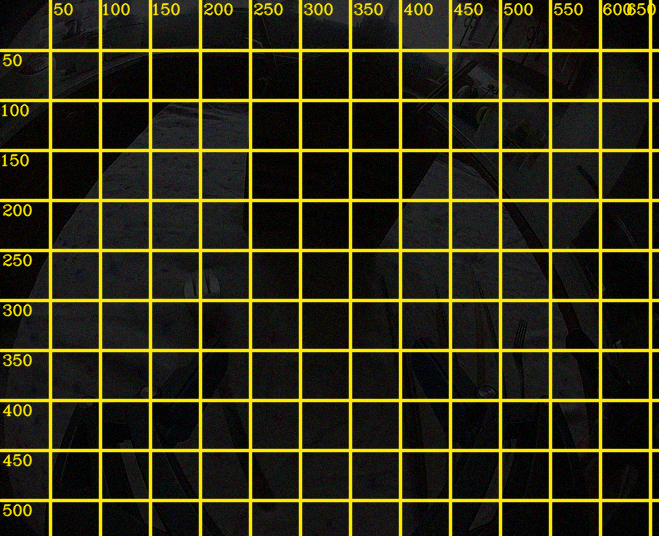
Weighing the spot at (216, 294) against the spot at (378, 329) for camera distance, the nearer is the spot at (216, 294).
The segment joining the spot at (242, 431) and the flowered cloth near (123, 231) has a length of 20.5 centimeters.
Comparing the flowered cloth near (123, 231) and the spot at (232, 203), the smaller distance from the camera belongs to the flowered cloth near (123, 231).
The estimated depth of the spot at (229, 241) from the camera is 21.8 centimeters.
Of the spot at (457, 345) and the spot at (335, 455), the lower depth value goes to the spot at (335, 455).
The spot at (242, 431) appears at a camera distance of 13.4 centimeters.
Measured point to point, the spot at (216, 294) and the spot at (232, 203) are 11.7 centimeters apart.
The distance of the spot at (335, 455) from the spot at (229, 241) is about 19.2 centimeters.
